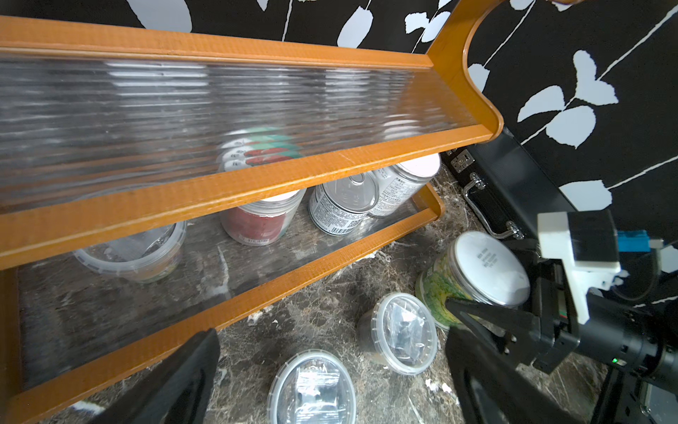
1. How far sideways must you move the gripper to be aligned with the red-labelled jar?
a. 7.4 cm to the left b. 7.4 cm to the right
a. 7.4 cm to the left
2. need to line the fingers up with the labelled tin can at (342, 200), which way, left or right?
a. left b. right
b. right
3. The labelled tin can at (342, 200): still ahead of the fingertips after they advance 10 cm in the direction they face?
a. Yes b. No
a. Yes
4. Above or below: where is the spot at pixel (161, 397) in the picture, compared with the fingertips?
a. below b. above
a. below
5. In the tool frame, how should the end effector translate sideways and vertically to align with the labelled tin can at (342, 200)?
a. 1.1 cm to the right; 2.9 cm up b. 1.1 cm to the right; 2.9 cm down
b. 1.1 cm to the right; 2.9 cm down
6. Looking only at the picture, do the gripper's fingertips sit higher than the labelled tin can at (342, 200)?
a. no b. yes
a. no
